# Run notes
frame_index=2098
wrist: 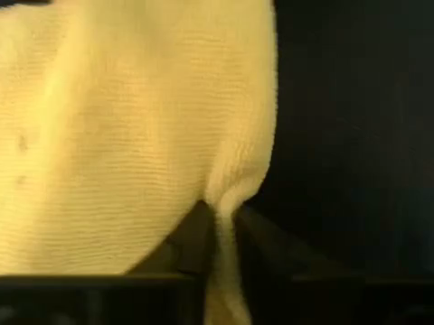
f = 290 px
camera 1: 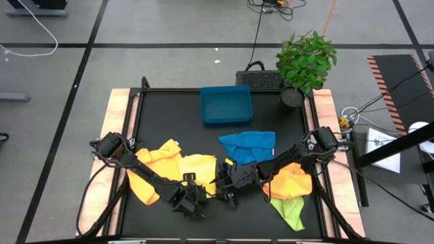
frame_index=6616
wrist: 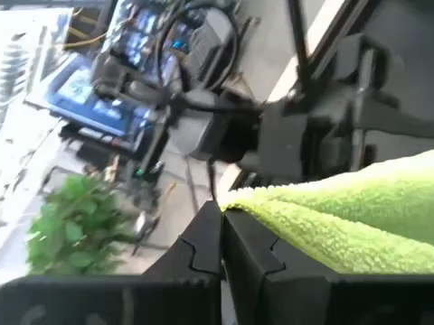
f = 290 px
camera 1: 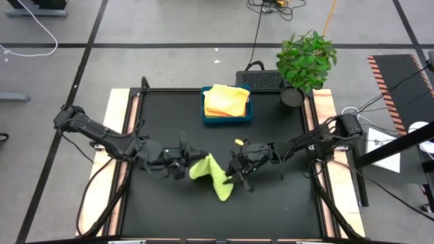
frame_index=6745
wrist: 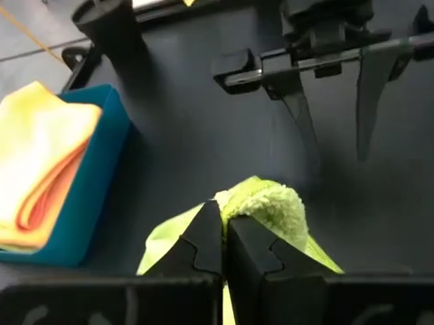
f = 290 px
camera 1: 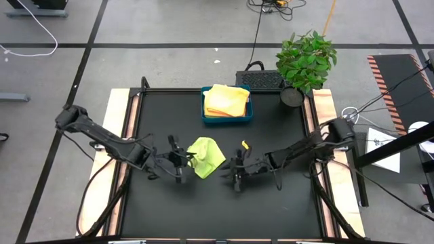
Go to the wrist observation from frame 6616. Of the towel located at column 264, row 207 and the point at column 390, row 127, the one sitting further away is the point at column 390, row 127.
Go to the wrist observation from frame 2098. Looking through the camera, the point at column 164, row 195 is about 4 in away.
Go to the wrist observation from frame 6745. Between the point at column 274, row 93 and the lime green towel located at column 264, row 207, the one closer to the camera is the lime green towel located at column 264, row 207.
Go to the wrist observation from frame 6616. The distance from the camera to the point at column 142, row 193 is 197 in.
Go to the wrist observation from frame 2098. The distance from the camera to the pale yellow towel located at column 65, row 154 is 4 in.
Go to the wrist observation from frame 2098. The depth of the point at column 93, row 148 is 4 in.
